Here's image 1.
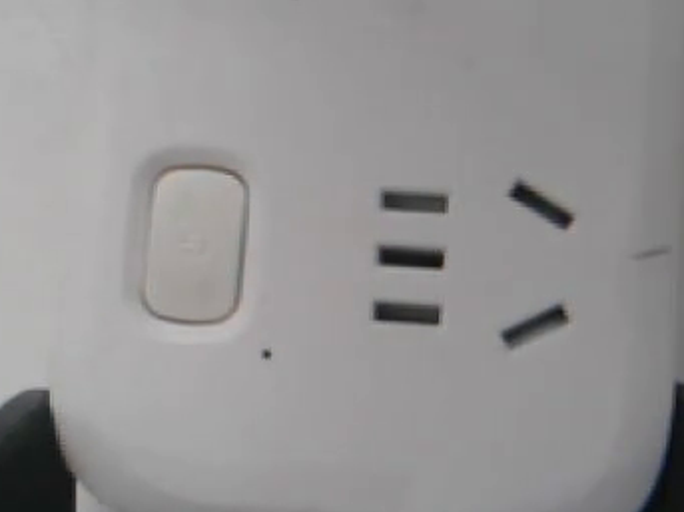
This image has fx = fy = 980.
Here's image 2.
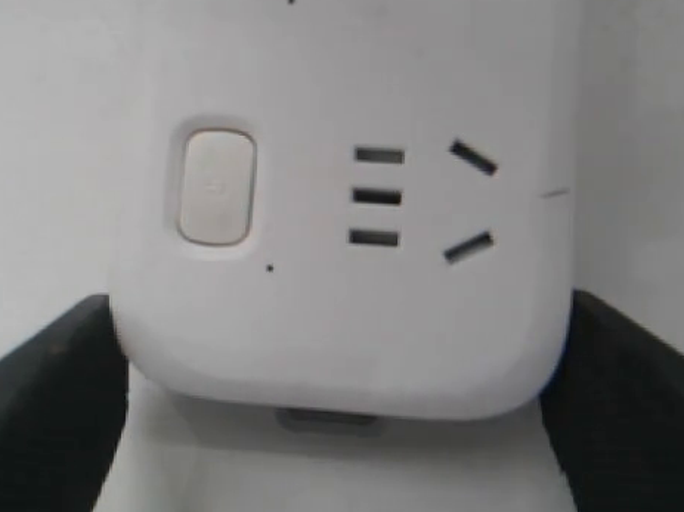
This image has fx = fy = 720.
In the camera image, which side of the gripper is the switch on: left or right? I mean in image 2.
left

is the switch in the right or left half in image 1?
left

